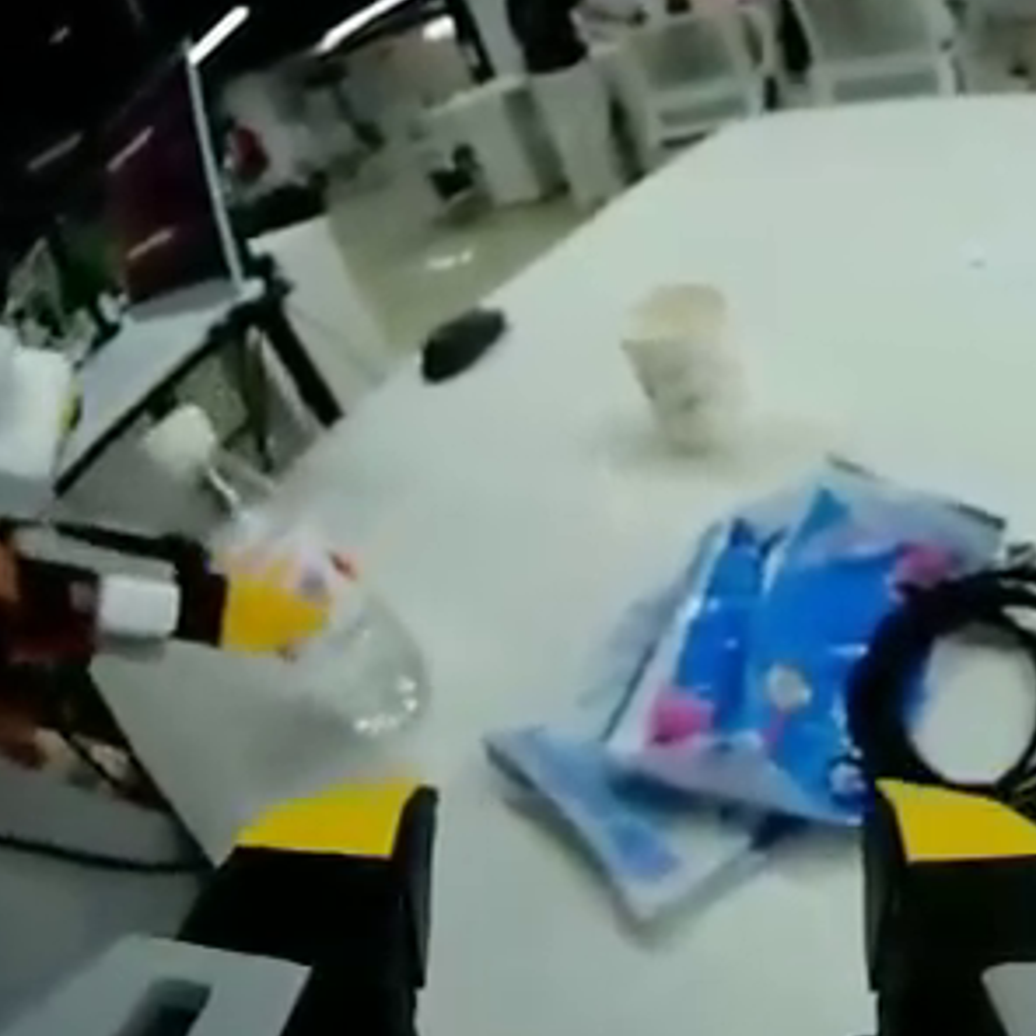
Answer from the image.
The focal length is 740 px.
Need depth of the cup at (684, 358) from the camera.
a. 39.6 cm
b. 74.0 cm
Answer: a
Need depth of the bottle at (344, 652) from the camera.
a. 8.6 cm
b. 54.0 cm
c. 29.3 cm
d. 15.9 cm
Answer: c
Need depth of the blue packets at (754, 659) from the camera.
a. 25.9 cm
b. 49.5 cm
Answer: a
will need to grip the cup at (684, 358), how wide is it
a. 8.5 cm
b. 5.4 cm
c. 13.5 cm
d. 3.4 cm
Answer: b
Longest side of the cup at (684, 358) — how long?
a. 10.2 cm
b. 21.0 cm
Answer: a
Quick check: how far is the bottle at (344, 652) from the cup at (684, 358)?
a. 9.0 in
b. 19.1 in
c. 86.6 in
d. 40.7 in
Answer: a
